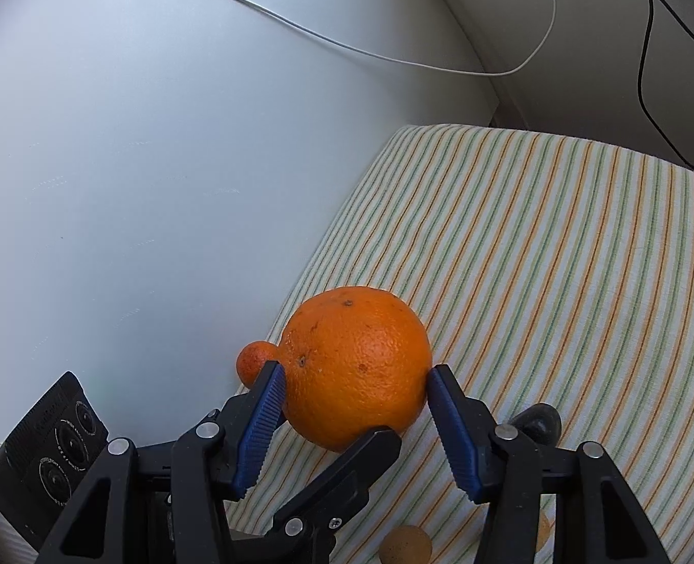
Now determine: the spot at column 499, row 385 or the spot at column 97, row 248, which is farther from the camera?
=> The spot at column 97, row 248.
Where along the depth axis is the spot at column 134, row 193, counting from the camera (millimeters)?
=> 148 millimetres.
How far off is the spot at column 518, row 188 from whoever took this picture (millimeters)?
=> 136 millimetres.
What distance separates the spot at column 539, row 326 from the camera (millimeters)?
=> 106 millimetres.
